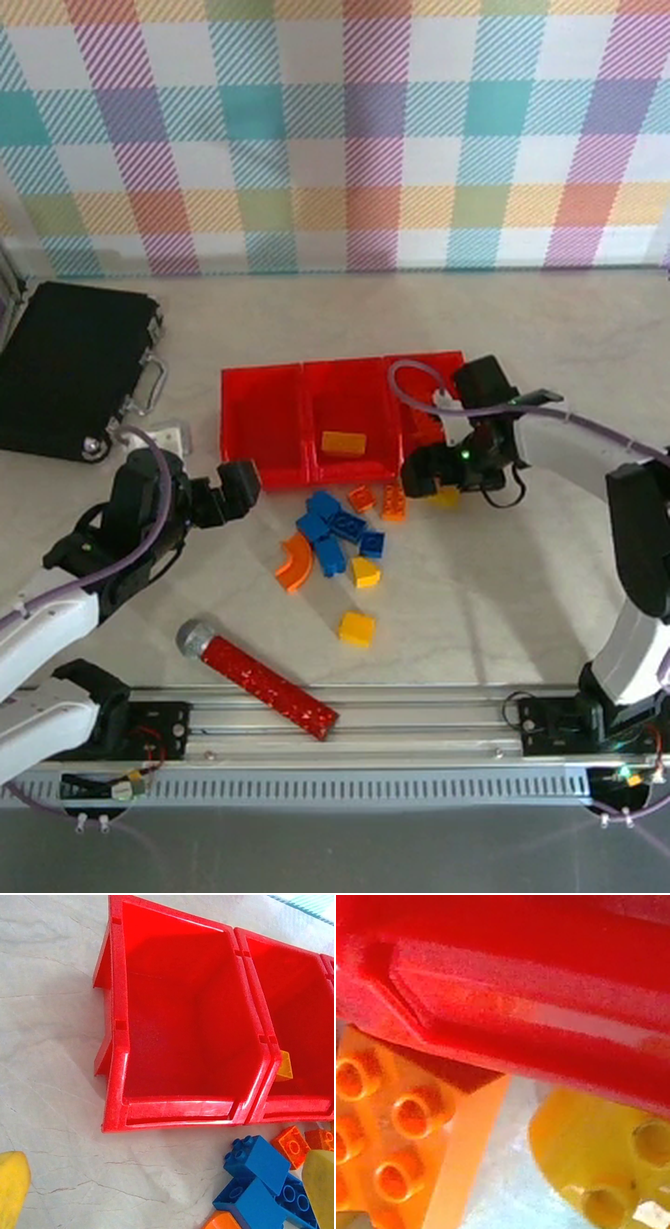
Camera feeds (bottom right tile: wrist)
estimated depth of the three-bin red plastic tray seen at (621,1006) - 6.9 centimeters
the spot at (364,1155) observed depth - 13.3 centimeters
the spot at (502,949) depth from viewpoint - 7.6 centimeters
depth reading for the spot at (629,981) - 6.9 centimeters
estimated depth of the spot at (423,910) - 8.9 centimeters
